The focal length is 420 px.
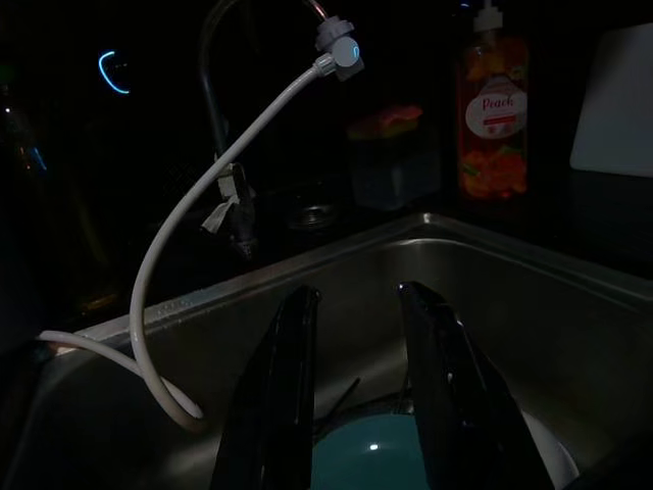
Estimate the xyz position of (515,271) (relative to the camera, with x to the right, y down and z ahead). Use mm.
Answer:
(217, 34, 477)

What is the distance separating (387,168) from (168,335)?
35.7cm

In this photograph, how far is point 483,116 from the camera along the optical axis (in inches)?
20.86

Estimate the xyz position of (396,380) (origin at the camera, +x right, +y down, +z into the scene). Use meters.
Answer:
(0.097, 0.199, 0.592)

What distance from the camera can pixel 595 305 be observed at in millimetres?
395

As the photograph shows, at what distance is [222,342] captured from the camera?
0.513 meters

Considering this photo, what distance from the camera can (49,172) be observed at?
420mm

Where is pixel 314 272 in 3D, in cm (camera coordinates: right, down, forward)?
(-1.9, 4.0, 54.4)

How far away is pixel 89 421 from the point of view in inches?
16.48

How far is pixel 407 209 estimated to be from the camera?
61.9 cm

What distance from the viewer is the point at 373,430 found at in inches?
18.68

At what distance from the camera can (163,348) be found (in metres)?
0.480

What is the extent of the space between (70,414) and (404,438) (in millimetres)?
346

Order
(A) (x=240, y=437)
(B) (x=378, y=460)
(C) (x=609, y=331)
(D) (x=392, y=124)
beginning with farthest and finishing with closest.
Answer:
(D) (x=392, y=124) > (B) (x=378, y=460) > (C) (x=609, y=331) > (A) (x=240, y=437)

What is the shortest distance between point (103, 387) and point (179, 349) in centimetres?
8.5

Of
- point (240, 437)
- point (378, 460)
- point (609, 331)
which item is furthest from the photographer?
point (378, 460)

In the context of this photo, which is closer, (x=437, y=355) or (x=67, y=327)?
(x=437, y=355)

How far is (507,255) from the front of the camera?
490 millimetres

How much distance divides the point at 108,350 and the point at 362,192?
1.280 ft

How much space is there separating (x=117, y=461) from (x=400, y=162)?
1.648ft

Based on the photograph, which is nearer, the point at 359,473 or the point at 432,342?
the point at 432,342

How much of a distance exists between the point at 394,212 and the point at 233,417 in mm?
562
